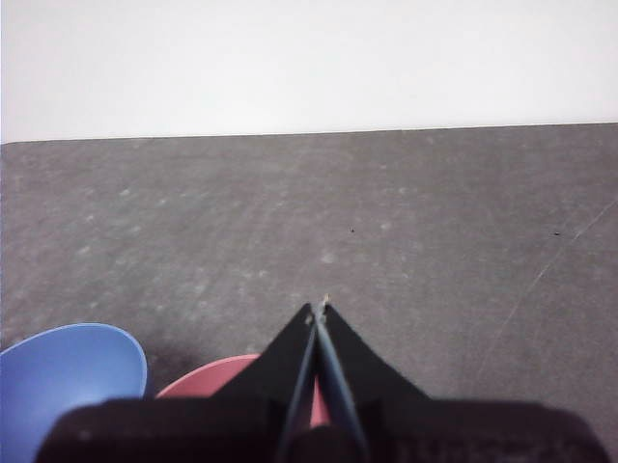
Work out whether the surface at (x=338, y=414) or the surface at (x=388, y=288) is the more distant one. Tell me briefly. The surface at (x=388, y=288) is deeper.
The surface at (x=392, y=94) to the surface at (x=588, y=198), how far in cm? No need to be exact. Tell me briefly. Just about 34 centimeters.
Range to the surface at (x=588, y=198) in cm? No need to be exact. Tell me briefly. It's about 53 centimeters away.
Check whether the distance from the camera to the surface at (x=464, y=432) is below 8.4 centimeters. yes
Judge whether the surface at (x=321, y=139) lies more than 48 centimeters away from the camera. yes
